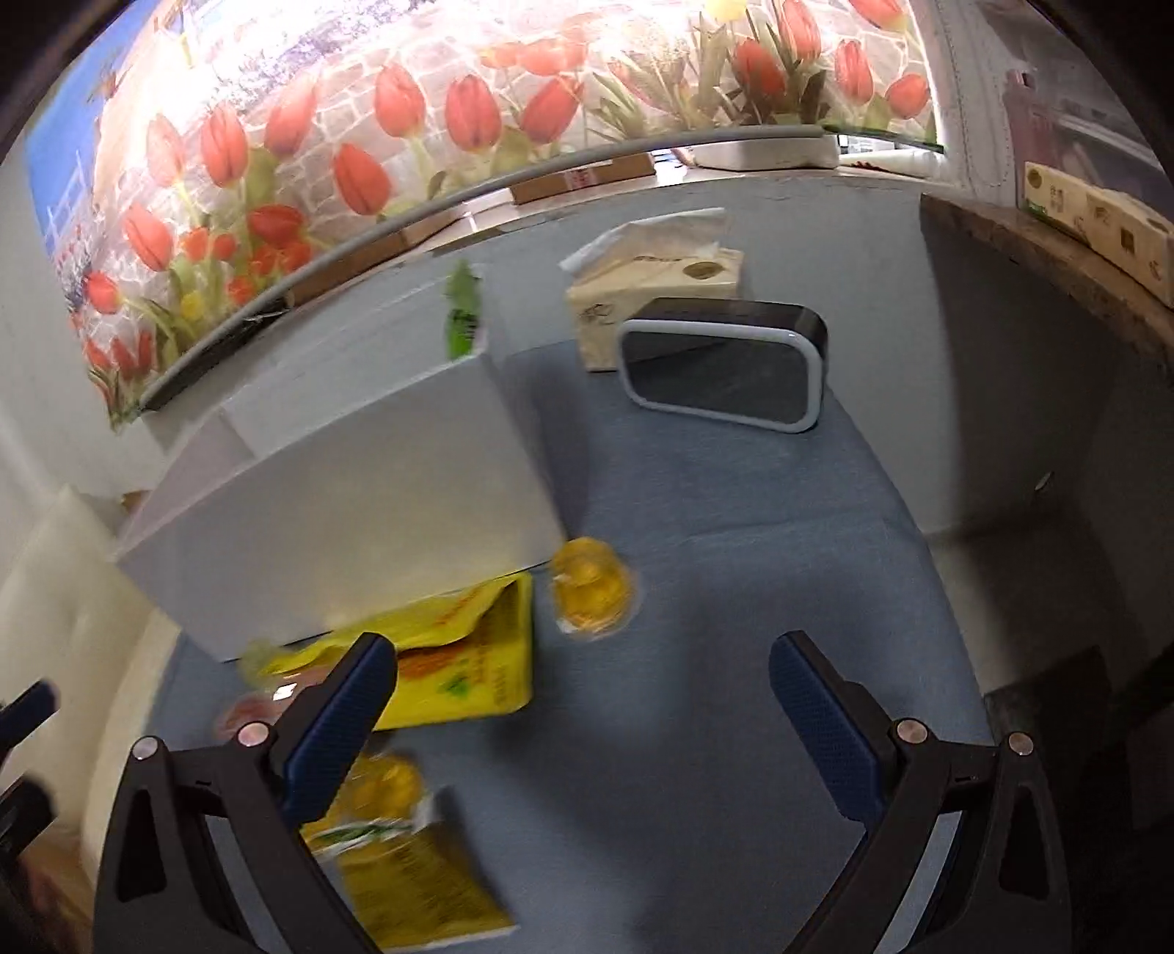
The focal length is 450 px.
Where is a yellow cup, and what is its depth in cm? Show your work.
Pixel: (591, 584)
Endpoints: (586, 537), (601, 635)
Apparent size = sqrt((601 - 586)**2 + (635 - 537)**2) = 99 px
True size ~ 4.6 cm
Depth = focal length * true size / apparent size = 450 * 4.6 / 99 = 20.9 cm
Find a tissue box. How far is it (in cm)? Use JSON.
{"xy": [652, 293], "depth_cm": 29.6}
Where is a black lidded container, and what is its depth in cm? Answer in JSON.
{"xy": [723, 375], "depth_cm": 25.6}
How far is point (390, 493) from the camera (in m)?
0.190
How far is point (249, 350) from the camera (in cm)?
53.0
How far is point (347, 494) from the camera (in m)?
0.184
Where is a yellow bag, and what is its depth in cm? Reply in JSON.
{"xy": [455, 660], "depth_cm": 18.8}
